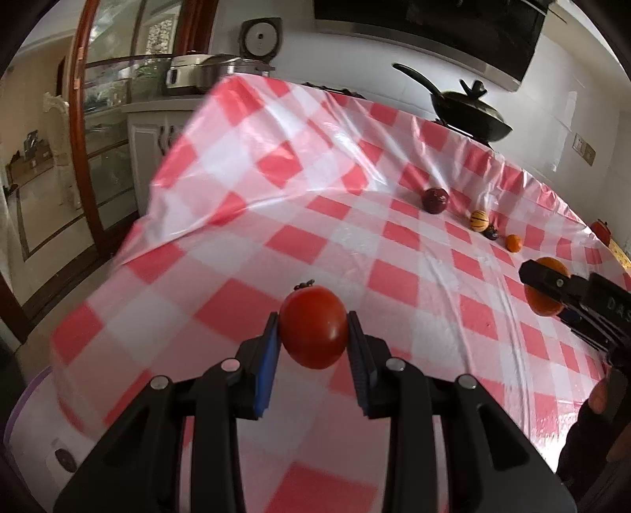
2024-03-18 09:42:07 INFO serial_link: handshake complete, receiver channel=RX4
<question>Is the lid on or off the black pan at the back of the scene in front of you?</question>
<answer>The lid is on.</answer>
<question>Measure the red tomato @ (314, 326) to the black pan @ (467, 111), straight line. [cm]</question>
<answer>73.2</answer>
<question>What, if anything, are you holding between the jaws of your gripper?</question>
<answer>I am holding a red tomato.</answer>
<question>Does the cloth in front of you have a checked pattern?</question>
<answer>Yes, it does.</answer>
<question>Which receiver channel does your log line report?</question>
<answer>The receiver channel is RX4.</answer>
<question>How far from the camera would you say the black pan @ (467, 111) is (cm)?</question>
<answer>48.7</answer>
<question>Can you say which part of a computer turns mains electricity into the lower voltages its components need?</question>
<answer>The power supply unit.</answer>
